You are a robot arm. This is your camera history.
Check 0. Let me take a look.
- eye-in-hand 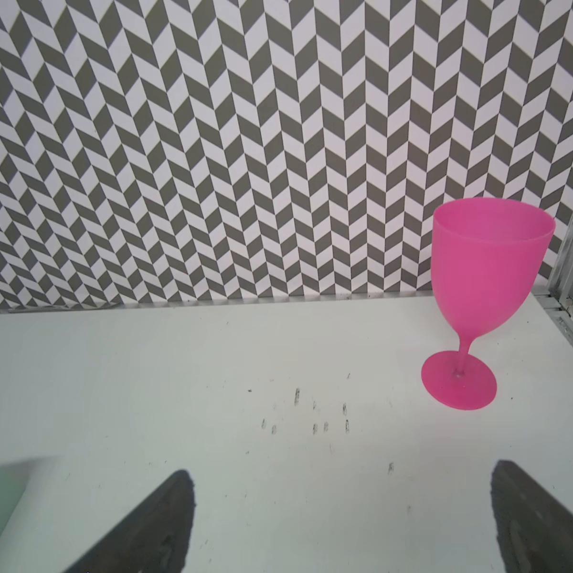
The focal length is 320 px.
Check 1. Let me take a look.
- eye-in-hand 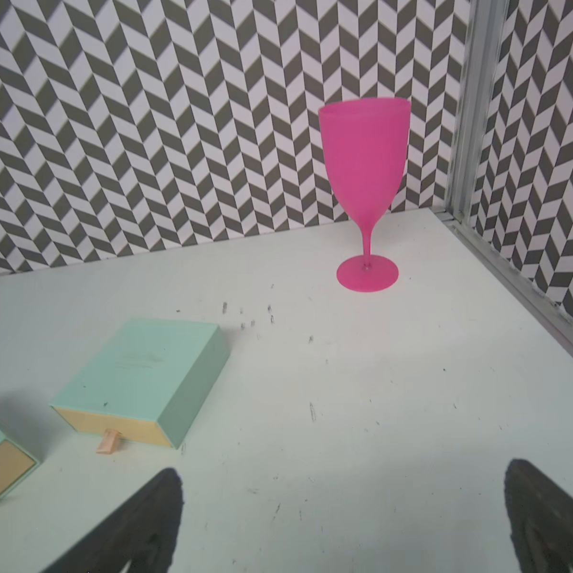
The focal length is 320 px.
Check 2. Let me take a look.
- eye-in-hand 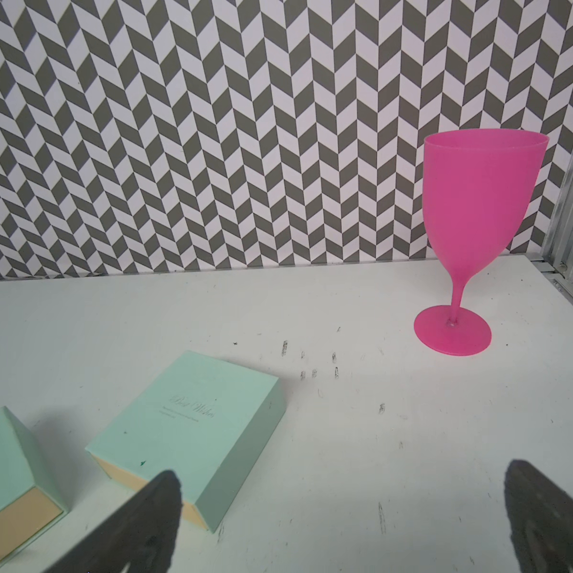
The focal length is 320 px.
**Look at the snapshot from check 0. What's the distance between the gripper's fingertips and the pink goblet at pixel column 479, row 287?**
I'd put it at 7.7 inches.

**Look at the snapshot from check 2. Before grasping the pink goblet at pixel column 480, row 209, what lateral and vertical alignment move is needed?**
Shift 4.7 inches right and 1.4 inches up.

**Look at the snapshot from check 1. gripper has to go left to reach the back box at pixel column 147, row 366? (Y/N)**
Y

